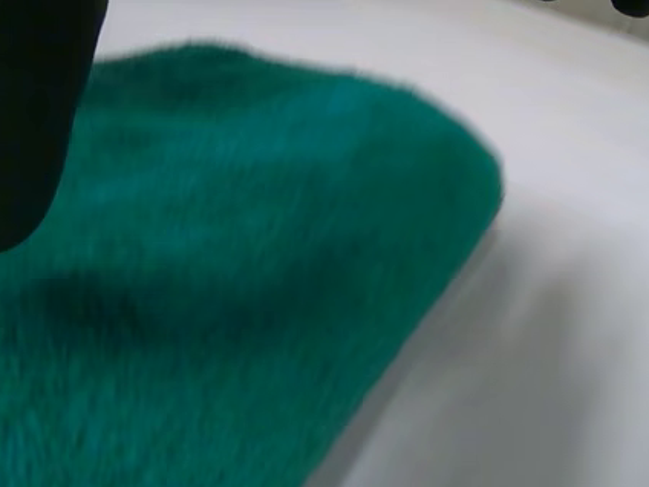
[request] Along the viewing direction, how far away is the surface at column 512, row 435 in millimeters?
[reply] 173
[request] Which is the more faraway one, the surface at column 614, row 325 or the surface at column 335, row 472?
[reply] surface at column 614, row 325
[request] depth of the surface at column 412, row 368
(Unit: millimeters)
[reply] 189
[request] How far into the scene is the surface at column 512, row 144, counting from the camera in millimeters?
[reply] 323
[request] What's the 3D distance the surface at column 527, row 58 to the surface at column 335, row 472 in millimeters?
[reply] 392
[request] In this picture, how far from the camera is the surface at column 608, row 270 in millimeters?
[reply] 238
